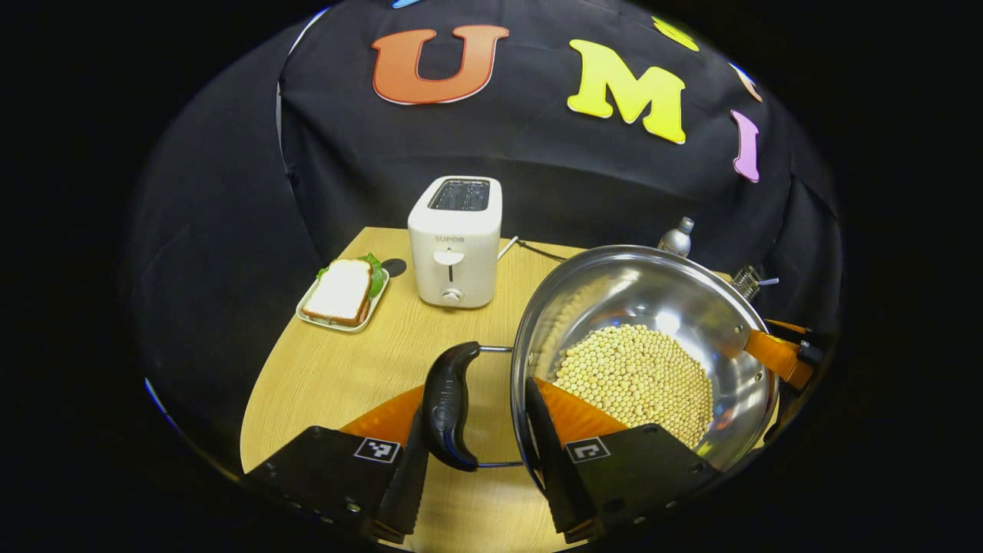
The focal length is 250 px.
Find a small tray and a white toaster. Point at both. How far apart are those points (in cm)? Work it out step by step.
Small tray: pixel (306, 318), depth ≈ 30.7 cm
White toaster: pixel (455, 242), depth ≈ 28.2 cm
Difference in the image plane ≈ 27.6 cm
Depth difference = 30.7 - 28.2 = 2.5 cm
Distance = √(difference in the image plane² + depth difference²) = √(27.6² + 2.5²) = 27.7 cm
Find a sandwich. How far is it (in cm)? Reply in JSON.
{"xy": [342, 292], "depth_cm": 32.2}
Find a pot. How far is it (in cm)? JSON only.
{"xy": [653, 338], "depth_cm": 21.3}
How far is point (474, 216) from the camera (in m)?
0.297
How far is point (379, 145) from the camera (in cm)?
44.3
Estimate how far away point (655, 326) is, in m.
0.221
